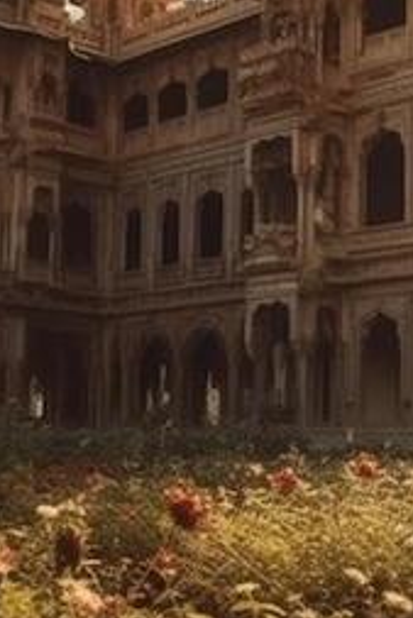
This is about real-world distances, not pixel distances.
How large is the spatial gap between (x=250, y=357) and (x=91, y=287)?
666 centimetres

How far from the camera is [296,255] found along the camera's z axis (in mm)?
19945

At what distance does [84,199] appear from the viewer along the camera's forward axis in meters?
27.9

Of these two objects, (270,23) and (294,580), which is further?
(270,23)

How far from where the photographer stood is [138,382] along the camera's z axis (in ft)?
86.6

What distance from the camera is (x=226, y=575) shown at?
15.3ft

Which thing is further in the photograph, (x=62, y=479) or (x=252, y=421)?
(x=252, y=421)

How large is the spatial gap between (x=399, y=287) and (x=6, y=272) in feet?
36.3

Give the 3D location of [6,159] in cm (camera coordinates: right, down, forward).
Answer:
(-514, -380, 2680)

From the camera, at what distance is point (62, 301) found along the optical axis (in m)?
26.5

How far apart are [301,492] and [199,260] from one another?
1917cm

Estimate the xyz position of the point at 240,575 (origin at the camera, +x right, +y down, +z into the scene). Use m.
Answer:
(0.16, 1.25, 4.55)

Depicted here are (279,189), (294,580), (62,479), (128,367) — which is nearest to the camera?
(294,580)

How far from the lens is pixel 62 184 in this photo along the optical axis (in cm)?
2727

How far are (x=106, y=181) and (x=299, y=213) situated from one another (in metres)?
9.09

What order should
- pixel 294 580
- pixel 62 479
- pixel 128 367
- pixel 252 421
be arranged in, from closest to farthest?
1. pixel 294 580
2. pixel 62 479
3. pixel 252 421
4. pixel 128 367

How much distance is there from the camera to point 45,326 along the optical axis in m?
26.4

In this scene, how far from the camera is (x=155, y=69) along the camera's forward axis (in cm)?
2749

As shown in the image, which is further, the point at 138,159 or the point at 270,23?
the point at 138,159

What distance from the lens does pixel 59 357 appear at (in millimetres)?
27598

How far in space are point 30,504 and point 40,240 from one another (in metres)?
22.6

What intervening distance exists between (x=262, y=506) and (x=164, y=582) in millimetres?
1647

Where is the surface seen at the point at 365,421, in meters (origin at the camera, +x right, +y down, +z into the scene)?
(3.32, 2.35, 20.32)
